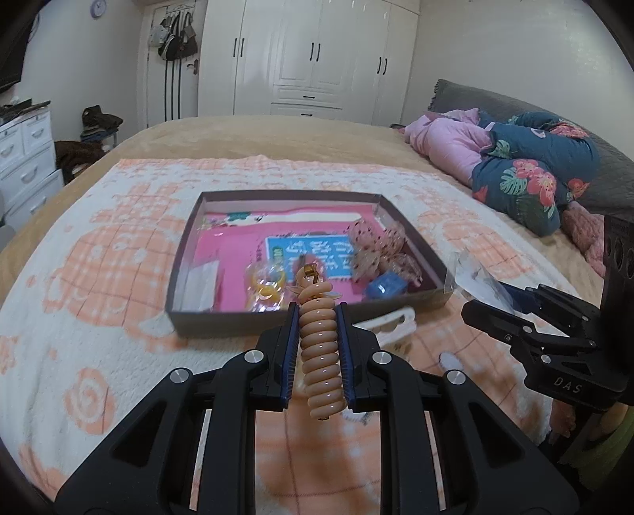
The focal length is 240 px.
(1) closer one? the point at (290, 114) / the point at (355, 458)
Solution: the point at (355, 458)
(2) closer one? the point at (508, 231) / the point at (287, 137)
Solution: the point at (508, 231)
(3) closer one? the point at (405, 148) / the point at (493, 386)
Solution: the point at (493, 386)
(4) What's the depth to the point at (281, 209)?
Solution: 0.383 m
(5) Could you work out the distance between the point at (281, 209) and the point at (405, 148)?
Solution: 1.025 m
